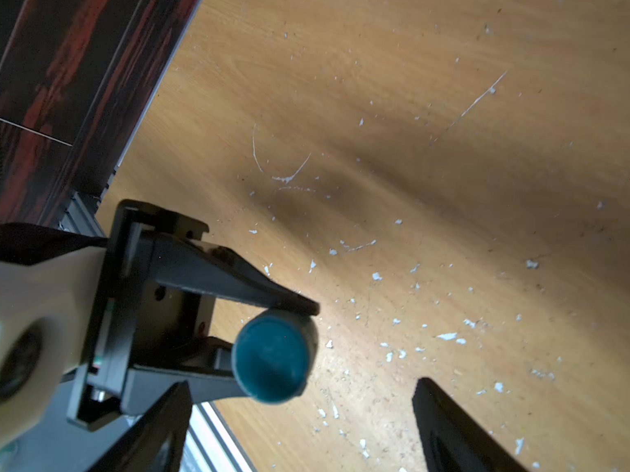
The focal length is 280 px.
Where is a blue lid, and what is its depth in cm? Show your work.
Location: (272, 362)
Edges: (232, 349), (308, 369)
Size in the image = √((308 - 232)² + (369 - 349)²) = 79 px
Physical size ≈ 3.0 cm
Distance = focal length · physical size / size in the image = 280 · 3.0 / 79 = 10.6 cm
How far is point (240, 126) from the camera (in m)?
0.367
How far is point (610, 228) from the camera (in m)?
0.193
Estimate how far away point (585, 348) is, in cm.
19.1
